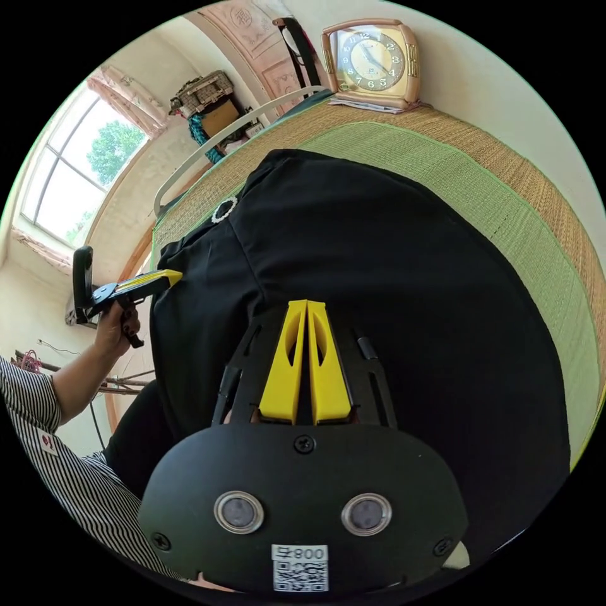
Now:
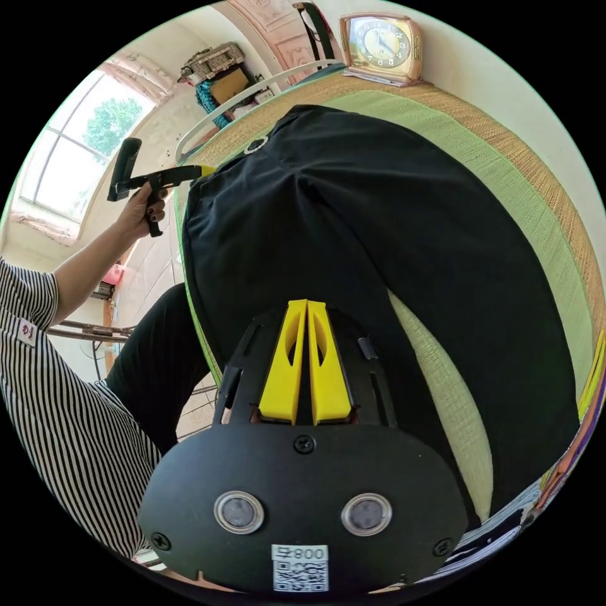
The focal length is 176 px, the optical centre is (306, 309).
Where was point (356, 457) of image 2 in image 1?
on the gripper
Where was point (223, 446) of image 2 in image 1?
on the gripper
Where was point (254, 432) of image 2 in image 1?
on the gripper
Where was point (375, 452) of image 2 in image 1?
on the gripper
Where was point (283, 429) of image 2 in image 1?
on the gripper
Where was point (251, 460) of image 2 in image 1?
on the gripper
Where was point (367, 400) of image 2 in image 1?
on the gripper
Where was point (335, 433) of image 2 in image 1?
on the gripper
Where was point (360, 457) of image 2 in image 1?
on the gripper
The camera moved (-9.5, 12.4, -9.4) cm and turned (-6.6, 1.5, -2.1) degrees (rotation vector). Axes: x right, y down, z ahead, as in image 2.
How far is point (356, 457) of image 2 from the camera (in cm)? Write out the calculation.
Same point in image 1: it moves with the camera, so can't triangulate
Depth by eye ~ 4.0 cm
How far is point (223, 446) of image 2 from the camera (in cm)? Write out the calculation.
Same point in image 1: it moves with the camera, so can't triangulate
Depth by eye ~ 4.1 cm
